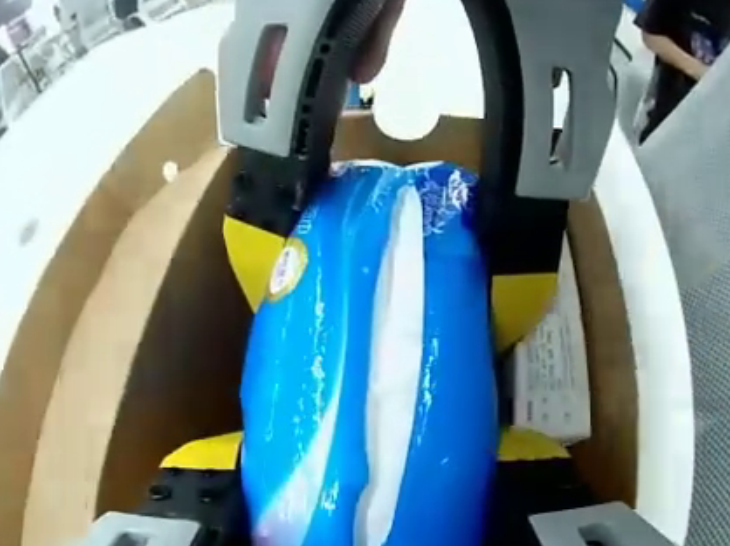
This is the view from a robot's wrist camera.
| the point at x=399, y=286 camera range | 93 mm. |
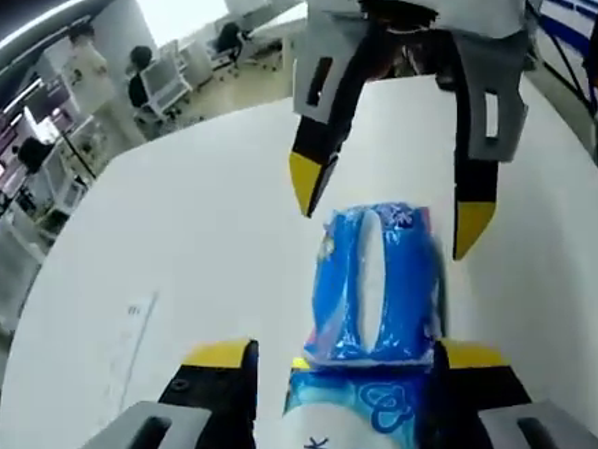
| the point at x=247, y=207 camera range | 377 mm. |
